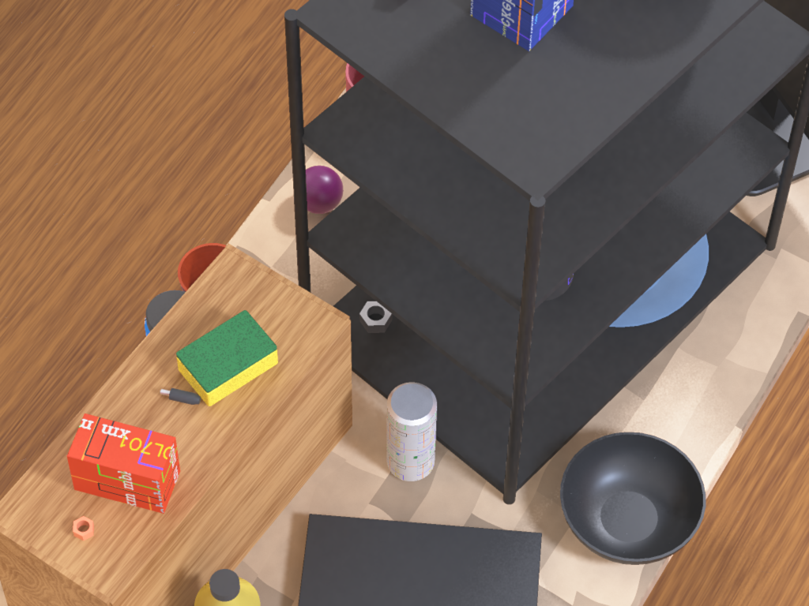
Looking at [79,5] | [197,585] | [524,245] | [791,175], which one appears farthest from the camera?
[79,5]

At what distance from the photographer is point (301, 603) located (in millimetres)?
2638

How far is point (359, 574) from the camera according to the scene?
265.7cm

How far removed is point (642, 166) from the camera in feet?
8.178

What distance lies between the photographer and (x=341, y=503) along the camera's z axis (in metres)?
2.727

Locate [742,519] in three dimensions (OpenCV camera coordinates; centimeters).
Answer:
(48.7, 31.3, 358.9)

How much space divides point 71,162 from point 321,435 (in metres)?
1.333

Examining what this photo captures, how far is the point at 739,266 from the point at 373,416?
0.466 m

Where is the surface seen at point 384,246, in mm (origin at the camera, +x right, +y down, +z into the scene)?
(-22, -60, 2667)

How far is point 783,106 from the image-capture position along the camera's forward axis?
2.979m

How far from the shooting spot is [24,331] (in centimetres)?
374.6

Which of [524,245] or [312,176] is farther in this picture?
[312,176]

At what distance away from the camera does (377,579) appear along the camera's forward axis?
2.654 meters

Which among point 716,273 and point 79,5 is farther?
point 79,5

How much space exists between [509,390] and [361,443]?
25.7 cm

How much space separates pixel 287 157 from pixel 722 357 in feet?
4.110

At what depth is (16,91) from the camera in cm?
398.4
